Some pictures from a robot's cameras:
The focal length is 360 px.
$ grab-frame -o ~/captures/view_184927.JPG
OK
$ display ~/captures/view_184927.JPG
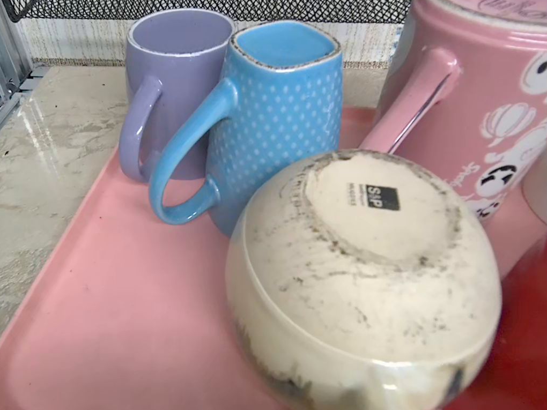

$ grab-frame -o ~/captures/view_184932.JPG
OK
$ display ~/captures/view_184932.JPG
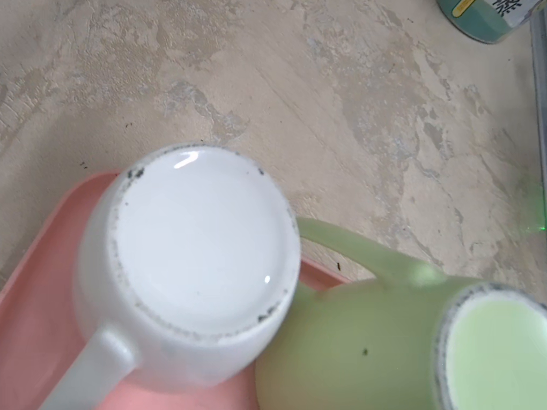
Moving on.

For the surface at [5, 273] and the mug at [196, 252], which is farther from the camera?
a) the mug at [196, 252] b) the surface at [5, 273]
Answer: b)
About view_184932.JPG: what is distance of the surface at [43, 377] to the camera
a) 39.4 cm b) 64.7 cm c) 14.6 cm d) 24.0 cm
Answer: c)
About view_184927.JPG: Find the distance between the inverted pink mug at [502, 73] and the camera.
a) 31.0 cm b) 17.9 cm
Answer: b)
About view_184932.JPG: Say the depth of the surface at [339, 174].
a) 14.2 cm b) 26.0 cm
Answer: b)
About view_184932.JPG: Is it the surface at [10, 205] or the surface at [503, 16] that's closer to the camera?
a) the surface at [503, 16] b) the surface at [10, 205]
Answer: b)
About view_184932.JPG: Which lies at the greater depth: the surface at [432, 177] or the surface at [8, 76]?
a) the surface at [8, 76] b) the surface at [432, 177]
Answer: b)
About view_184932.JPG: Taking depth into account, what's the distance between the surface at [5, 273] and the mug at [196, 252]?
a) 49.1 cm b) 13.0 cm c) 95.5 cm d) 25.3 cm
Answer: b)
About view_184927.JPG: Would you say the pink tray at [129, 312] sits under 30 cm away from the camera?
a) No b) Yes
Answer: b)
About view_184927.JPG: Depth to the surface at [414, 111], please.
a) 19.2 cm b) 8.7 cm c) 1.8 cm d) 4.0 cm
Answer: a)
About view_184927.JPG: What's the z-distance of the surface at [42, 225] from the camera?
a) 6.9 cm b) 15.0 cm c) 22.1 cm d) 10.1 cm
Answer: c)
